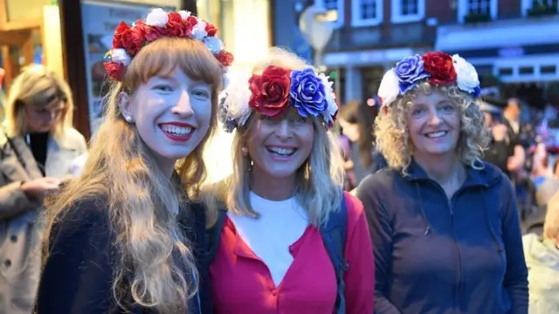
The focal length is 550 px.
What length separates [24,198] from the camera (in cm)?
258

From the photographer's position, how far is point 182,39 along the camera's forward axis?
1.48m

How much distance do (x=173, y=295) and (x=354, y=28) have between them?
1518 cm

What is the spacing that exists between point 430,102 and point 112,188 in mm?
1226

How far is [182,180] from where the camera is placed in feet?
5.60

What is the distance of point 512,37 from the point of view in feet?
44.4

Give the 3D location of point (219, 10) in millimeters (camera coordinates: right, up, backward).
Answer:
(-491, 1202, -4555)

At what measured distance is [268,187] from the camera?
1.84 metres

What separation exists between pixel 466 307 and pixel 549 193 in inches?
60.1

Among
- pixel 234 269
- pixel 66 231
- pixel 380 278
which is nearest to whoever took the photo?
pixel 66 231

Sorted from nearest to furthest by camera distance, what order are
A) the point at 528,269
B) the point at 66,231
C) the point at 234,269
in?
1. the point at 66,231
2. the point at 234,269
3. the point at 528,269

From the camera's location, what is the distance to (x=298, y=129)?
1757 mm

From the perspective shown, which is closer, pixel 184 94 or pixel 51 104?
pixel 184 94

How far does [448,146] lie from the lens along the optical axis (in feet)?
6.69

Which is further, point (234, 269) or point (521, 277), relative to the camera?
point (521, 277)

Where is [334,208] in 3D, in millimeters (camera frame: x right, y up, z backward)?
(180, -172, -1830)

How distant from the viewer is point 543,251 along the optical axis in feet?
7.70

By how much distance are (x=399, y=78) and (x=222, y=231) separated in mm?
899

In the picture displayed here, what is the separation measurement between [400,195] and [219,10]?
2990 mm

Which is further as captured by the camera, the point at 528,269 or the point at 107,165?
the point at 528,269

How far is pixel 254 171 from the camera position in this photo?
1.86 metres

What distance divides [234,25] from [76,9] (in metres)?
1.69

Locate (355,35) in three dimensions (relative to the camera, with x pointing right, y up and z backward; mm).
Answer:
(2175, 3468, -15781)
